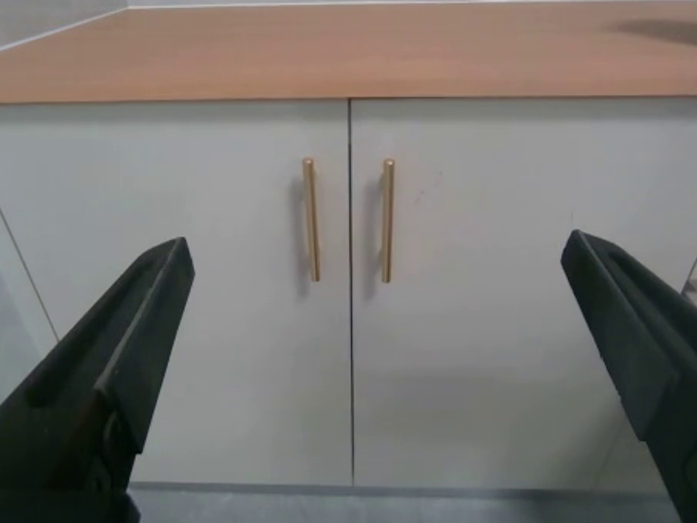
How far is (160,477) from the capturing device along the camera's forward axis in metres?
0.849

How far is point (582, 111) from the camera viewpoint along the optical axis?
0.492 meters

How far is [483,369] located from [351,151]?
0.368 m

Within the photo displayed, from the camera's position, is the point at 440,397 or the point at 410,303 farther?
the point at 440,397

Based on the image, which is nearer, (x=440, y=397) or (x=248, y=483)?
(x=440, y=397)

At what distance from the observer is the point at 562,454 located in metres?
0.801

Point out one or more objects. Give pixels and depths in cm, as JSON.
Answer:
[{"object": "cabinet doors", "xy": [345, 220], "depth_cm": 56.8}]

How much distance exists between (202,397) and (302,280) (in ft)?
0.885

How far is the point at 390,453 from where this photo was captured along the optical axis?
0.807 metres

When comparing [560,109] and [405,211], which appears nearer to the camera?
[560,109]

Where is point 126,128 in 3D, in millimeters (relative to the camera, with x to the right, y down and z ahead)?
(-226, -136, 510)

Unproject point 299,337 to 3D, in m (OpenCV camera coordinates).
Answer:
(-0.065, 0.102, 0.668)

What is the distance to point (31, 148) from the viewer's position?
20.64 inches

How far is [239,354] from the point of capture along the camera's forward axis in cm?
68.6

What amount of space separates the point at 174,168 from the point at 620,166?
472 millimetres

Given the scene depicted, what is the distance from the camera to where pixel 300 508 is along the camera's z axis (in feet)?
2.990

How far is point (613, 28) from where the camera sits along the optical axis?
0.683 meters

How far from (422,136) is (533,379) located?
0.399 m
